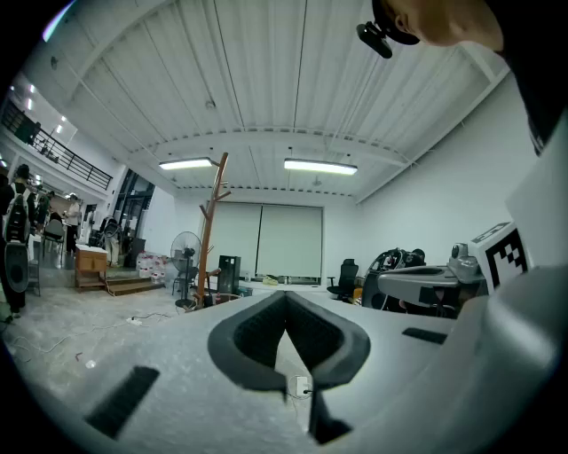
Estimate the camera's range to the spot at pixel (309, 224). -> approximately 12.3 feet
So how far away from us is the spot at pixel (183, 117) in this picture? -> approximately 4.4 feet
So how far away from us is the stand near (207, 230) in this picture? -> approximately 2.0 feet
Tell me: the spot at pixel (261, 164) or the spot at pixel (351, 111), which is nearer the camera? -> the spot at pixel (351, 111)
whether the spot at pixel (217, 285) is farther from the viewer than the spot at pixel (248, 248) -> nope
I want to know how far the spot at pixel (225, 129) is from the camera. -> approximately 5.6 feet
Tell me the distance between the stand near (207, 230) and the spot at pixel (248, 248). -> approximately 10.2 feet
